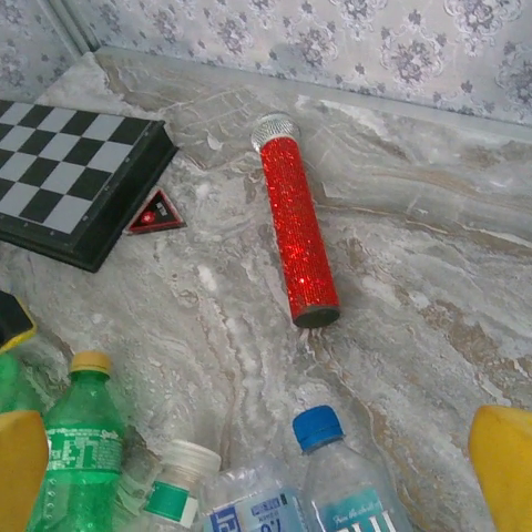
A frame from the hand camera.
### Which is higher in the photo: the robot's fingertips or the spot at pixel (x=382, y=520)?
the robot's fingertips

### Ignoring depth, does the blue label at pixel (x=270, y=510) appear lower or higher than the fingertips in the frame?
lower

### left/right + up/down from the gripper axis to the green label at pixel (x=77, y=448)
121 mm left; 165 mm down

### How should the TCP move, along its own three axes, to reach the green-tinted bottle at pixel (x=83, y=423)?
121 mm left; 158 mm down; 158 mm forward

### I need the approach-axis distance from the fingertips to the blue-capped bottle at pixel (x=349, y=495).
around 96 mm

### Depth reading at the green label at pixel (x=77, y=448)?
around 293 mm

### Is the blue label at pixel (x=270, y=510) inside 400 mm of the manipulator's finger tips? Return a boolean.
true

